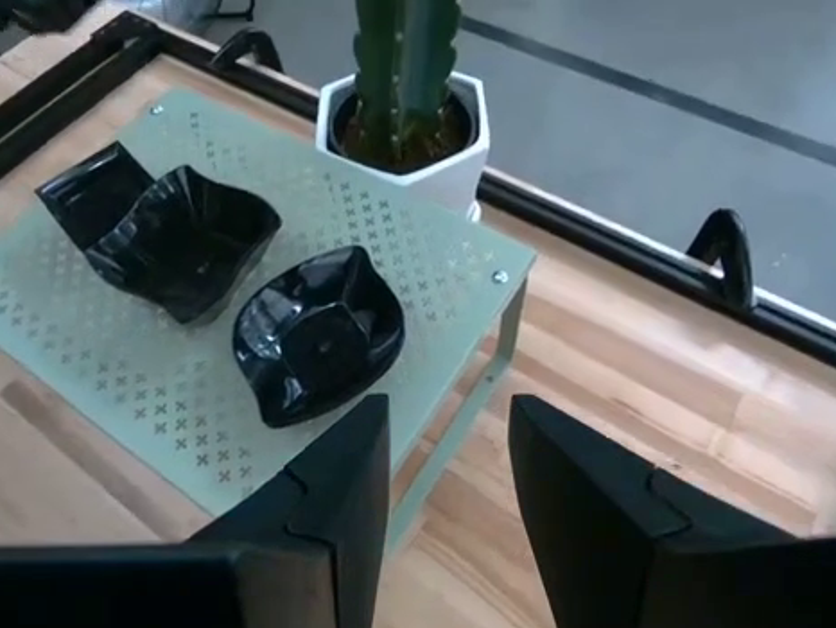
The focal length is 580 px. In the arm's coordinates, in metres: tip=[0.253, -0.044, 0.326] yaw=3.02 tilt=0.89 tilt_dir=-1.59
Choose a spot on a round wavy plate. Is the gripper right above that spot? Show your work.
Round wavy plate: at (322, 331)
Going straight down, the gripper lands at: (473, 585)
Offset right in the image ≈ -0.074 m
Offset up in the image ≈ 0.109 m
Image right, in the arm's axes = (cos(yaw), sin(yaw)) = (cos(3.02), sin(3.02)) = (-0.993, 0.121)
Image up, in the arm's axes = (-sin(yaw), cos(yaw)) = (-0.121, -0.993)
Move = offset right · image right + offset up · image up = -0.074 · (-0.993, 0.121) + 0.109 · (-0.121, -0.993) = (0.060, -0.117) m
New position = tip + move = (0.253, -0.044) + (0.060, -0.117) = (0.313, -0.161) m
Length of the move = √(0.060² + (-0.117)²) = 0.131 m
Lined up (within 0.02 m)? 0.131 ≥ 0.02, so no
